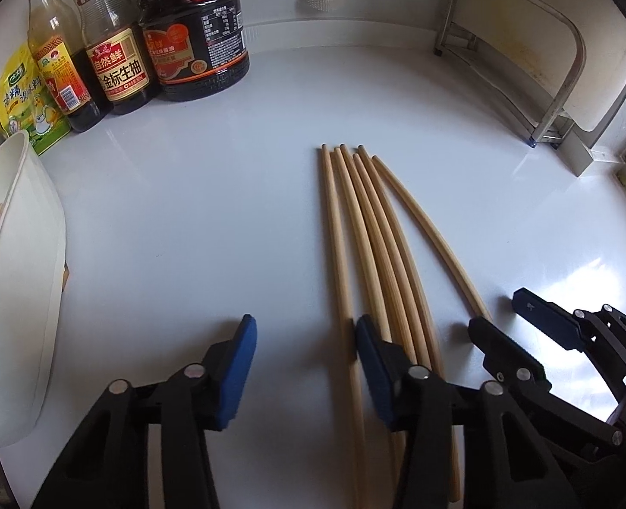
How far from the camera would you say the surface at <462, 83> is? 25.2 cm
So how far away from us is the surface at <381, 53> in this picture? 26.8 cm
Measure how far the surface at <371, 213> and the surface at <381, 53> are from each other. 27.7 cm
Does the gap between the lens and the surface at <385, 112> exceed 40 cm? no
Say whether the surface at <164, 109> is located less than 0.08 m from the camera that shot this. no
